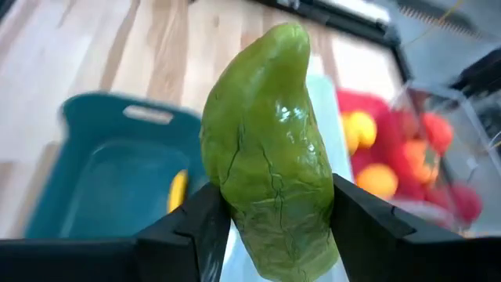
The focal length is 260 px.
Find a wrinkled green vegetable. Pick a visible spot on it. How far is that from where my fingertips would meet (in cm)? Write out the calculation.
Where the fingertips would meet: at (278, 185), depth: about 10.9 cm
Wrinkled green vegetable: at (269, 153), depth: about 8.0 cm
Ahead = object depth - fingertip depth = 8.0 - 10.9 = -2.9 cm
Right of the fingertips: about -0.5 cm
Down from the fingertips: about -1.5 cm
Distance = sqrt(ahead^2 + right^2 + down^2) = sqrt((-2.9)^2 + (-0.5)^2 + (-1.5)^2) = 3.3 cm
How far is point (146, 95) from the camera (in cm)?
34.6
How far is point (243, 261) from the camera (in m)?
0.296
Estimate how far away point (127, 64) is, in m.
0.357
